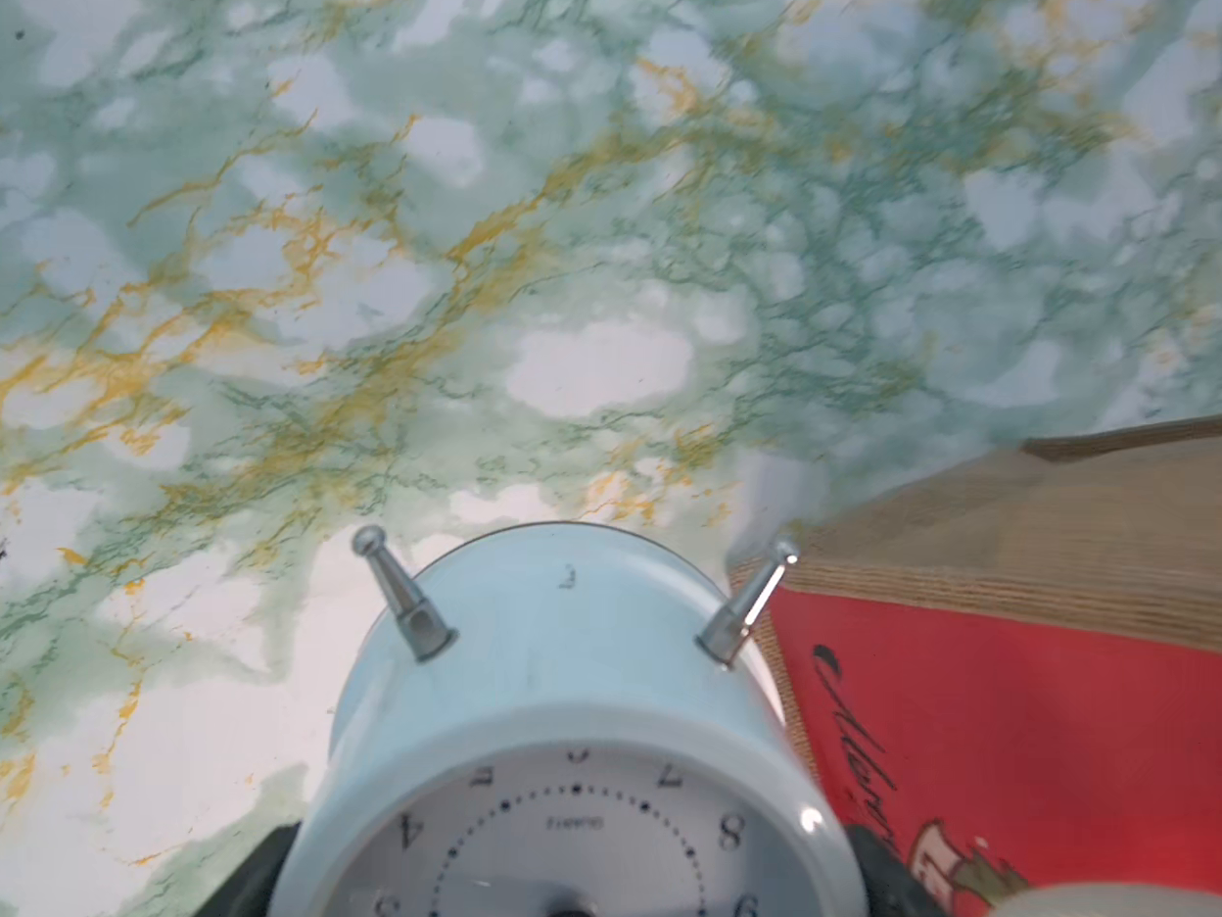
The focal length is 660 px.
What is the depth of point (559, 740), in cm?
7.6
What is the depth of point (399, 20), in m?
0.271
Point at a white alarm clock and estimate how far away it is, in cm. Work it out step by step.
Location: (554, 671)
Edge pixels: (306, 818), (833, 818)
Size in the image = 833 − 306 = 527 px
True size ≈ 6.5 cm
Depth = focal length × true size / size in the image = 660 × 6.5 / 527 = 8.1 cm
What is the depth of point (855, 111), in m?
0.331
